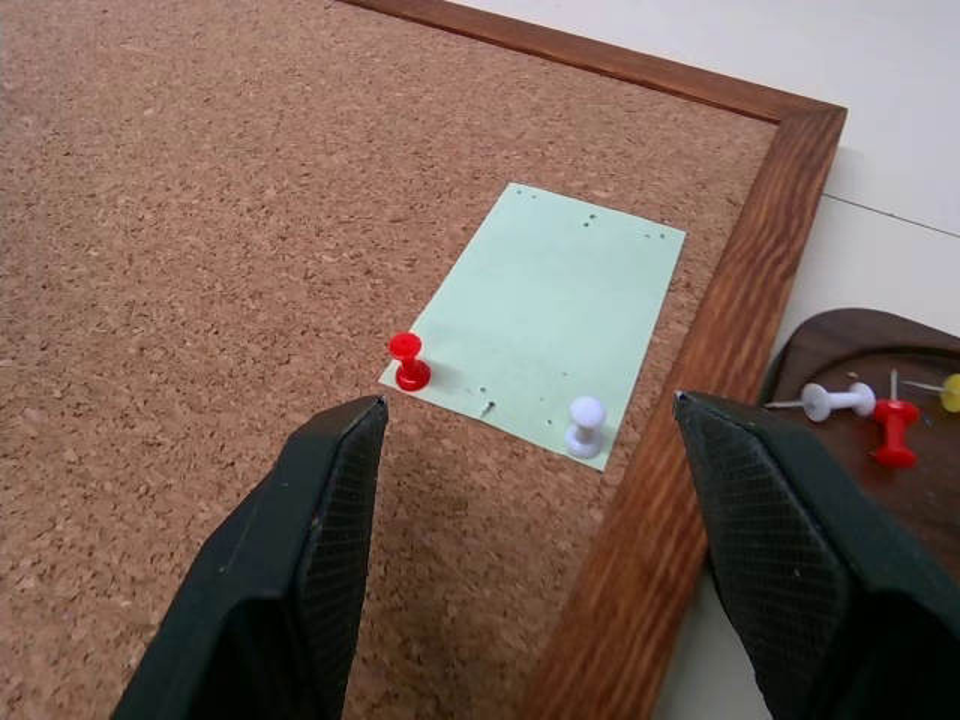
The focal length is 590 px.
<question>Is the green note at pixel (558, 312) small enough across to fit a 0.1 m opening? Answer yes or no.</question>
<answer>Yes.</answer>
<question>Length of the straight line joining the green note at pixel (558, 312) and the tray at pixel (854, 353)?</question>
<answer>0.067 m.</answer>
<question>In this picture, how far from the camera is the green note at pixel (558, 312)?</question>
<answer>0.138 m.</answer>
